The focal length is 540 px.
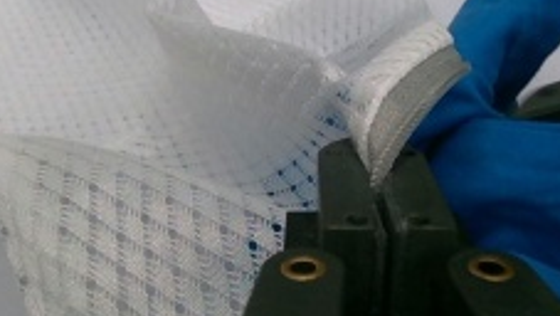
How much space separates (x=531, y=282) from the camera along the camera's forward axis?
6.6 centimetres

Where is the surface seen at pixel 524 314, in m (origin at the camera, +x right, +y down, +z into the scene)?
(0.028, 0.018, 0.060)

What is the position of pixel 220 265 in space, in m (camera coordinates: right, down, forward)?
(-0.017, 0.031, 0.157)

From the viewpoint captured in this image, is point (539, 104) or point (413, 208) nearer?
point (413, 208)

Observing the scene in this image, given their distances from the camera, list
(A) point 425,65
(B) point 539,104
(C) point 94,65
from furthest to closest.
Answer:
(C) point 94,65 → (B) point 539,104 → (A) point 425,65

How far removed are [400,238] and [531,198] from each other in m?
0.057

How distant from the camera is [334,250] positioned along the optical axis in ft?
0.255

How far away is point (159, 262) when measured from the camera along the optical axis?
156 mm

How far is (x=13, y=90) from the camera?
246 millimetres

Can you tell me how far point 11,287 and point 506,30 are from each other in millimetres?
183

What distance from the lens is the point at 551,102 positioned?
12.4 cm

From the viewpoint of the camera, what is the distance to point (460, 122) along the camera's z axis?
12.4 cm

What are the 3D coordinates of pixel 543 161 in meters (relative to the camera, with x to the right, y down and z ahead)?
(0.060, 0.001, 0.117)

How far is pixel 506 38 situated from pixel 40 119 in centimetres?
19.1

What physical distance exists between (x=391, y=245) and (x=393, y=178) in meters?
0.017

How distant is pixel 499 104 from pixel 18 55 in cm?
21.8

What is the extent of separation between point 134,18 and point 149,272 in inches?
5.72

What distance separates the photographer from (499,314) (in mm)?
60

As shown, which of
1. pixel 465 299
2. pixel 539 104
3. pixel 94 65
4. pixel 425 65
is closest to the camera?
pixel 465 299

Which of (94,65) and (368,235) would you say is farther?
(94,65)

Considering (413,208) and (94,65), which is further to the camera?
(94,65)

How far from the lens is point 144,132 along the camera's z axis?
22.7 centimetres

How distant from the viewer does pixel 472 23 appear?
0.148m
